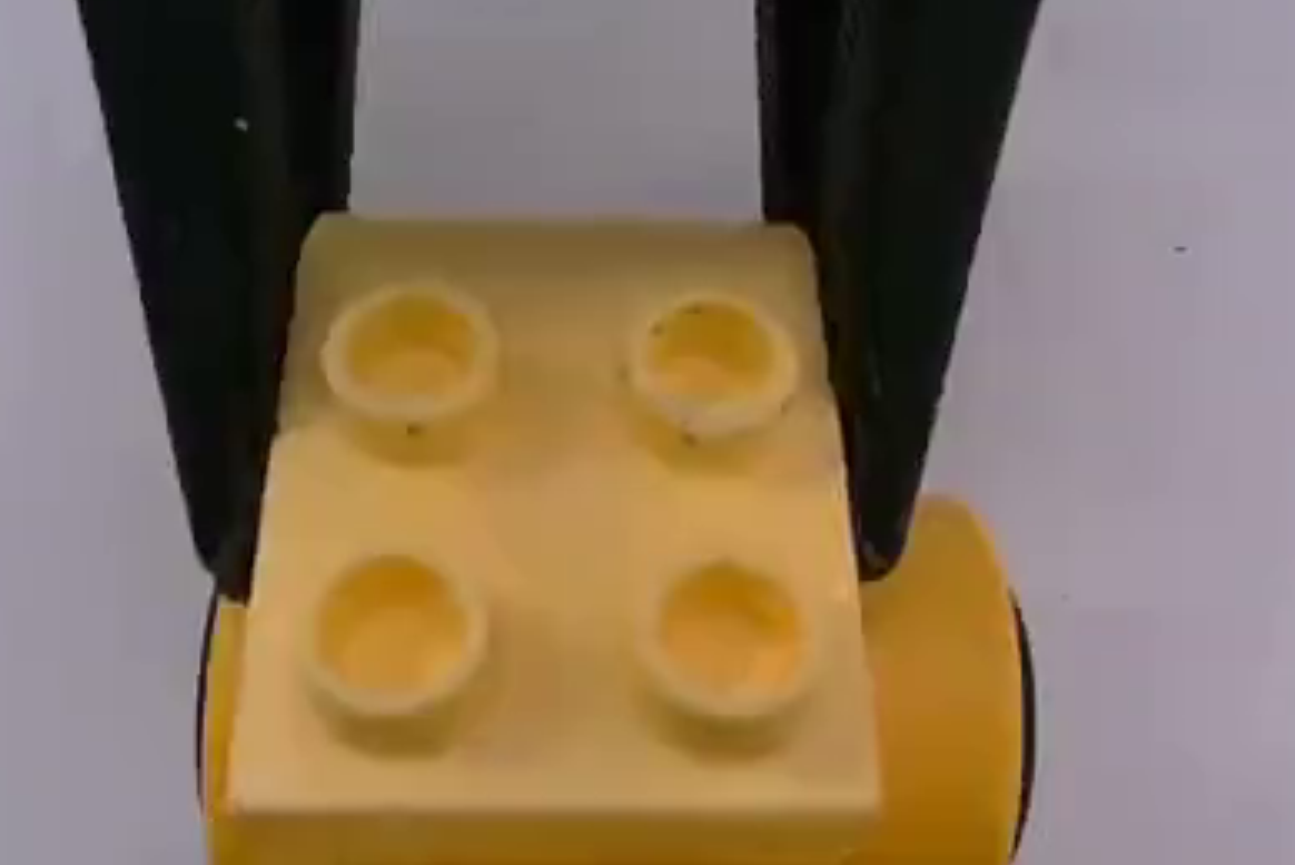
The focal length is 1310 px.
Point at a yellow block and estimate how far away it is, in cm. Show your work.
Pixel: (552, 632)
Edges: (258, 549), (852, 563)
Size in the image = √((852 - 258)² + (563 - 549)²) = 594 px
Physical size ≈ 3.2 cm
Depth = focal length · physical size / size in the image = 1310 · 3.2 / 594 = 7.1 cm
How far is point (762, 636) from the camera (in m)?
0.07
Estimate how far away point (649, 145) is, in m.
0.17
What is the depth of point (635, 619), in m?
0.07
